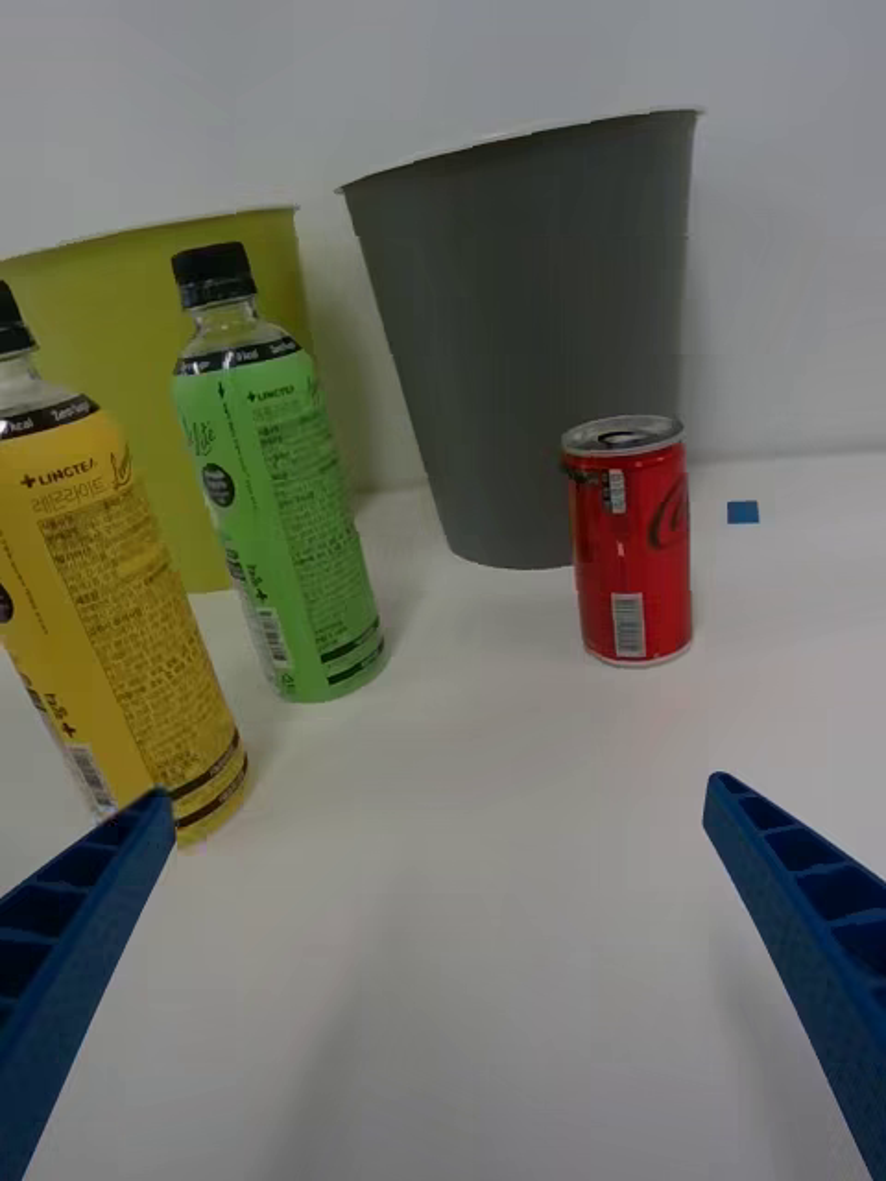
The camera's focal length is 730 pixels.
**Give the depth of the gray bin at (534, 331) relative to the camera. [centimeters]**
Seen from the camera, the gray bin at (534, 331) lies at a depth of 37.6cm.

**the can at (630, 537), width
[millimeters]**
A grasp on the can at (630, 537) requires a jaw opening of about 50mm.

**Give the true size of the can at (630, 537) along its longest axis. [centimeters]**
Measured end to end, the can at (630, 537) is approximately 11.4cm.

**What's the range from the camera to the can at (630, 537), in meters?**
Measured from the camera, the can at (630, 537) is 0.304m away.

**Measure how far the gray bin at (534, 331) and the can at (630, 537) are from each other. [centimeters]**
From the gray bin at (534, 331) to the can at (630, 537) it is 13.7cm.

